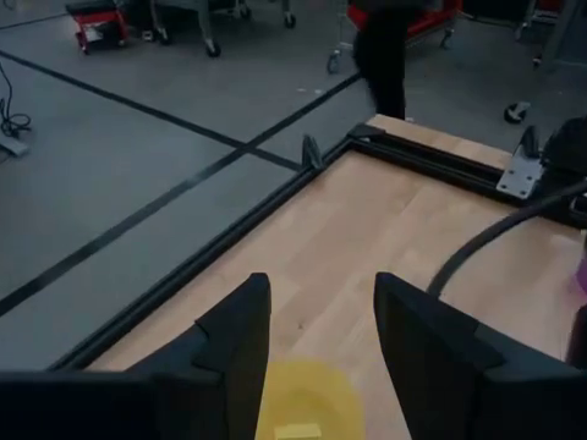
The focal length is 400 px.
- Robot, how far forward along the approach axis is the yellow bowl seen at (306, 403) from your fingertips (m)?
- Approximately 0.228 m
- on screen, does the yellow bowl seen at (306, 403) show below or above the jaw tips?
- Below
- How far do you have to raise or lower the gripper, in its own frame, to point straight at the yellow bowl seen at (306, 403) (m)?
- Down: 0.264 m
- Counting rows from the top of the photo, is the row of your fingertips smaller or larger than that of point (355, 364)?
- Smaller
